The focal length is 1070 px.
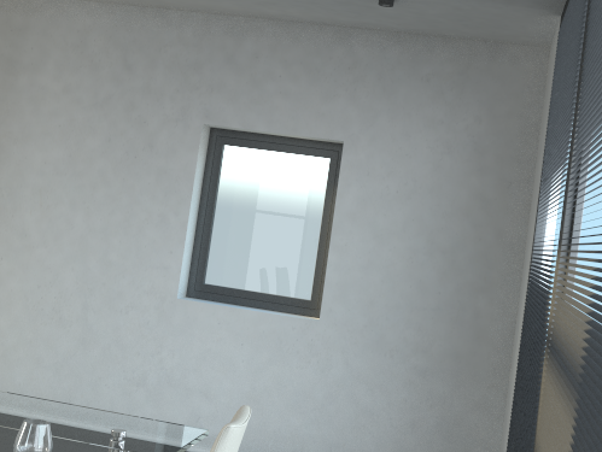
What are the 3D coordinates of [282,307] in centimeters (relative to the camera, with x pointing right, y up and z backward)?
(-12, -51, -676)

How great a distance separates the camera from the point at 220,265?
6851mm

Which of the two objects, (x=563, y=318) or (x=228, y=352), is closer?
(x=563, y=318)

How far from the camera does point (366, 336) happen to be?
647cm

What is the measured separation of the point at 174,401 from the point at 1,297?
1.32 meters

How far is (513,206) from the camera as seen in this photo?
634 cm

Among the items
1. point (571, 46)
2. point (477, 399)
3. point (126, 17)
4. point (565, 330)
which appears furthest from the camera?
point (126, 17)

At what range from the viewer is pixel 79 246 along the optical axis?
6787mm

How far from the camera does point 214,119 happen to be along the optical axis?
666 cm

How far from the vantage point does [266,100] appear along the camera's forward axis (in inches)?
260

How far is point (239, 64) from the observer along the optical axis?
6.64 meters

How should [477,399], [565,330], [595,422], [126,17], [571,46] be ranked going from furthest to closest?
1. [126,17]
2. [477,399]
3. [571,46]
4. [565,330]
5. [595,422]

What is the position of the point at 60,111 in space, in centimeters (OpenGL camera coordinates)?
(-155, 74, -683)

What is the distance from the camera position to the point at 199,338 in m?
6.64

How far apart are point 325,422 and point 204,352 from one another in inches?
33.3

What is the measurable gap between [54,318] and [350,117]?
2263mm

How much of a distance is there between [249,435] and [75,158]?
205cm

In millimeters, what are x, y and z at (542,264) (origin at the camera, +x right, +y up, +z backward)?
(953, -150, -4288)

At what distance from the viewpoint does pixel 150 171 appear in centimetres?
672

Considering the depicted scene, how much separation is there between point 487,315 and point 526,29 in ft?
5.51

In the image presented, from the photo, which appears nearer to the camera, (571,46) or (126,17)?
(571,46)

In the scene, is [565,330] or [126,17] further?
[126,17]

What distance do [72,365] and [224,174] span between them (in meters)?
1.54
